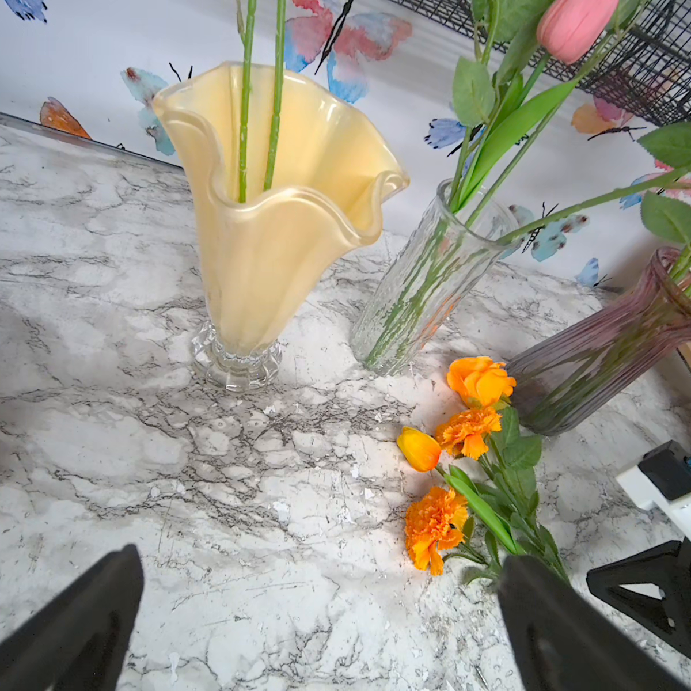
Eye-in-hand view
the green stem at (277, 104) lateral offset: left 27 millimeters
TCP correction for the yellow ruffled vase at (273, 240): left 25 millimeters, up 43 millimeters
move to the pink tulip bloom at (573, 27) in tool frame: right 160 millimeters, up 149 millimeters, forward 241 millimeters
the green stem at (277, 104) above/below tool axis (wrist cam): up 109 millimeters
